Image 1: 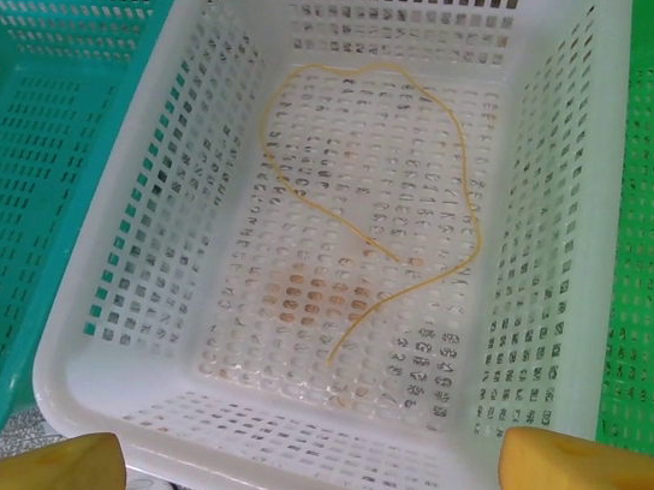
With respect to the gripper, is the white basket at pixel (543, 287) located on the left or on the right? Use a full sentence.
The white basket at pixel (543, 287) is positioned to the gripper's right.
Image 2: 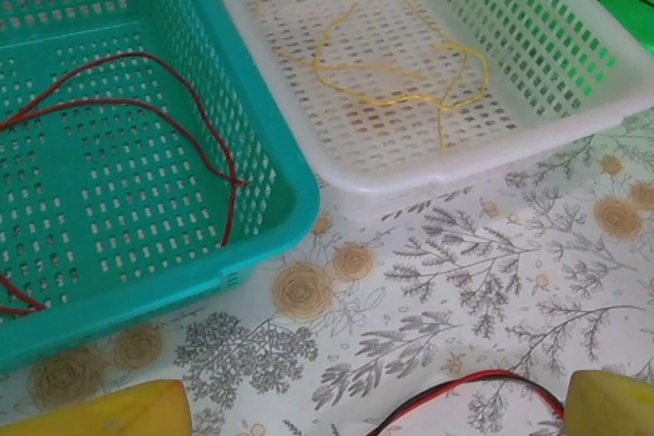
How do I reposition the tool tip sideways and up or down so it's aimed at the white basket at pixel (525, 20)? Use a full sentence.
The end effector points straight at the white basket at pixel (525, 20) after shifting 5.2 inches right and 0.9 inches up.
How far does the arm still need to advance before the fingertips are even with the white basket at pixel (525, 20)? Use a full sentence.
The approach depth from the fingertips to the white basket at pixel (525, 20) is about 15.8 inches.
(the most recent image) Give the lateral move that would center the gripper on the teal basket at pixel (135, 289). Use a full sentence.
The TCP must translate sideways to align with the teal basket at pixel (135, 289), by 4.1 inches left.
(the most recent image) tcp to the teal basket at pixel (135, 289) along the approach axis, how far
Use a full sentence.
Measured along the approach axis, the fingertips are short of the teal basket at pixel (135, 289) by 4.8 inches.
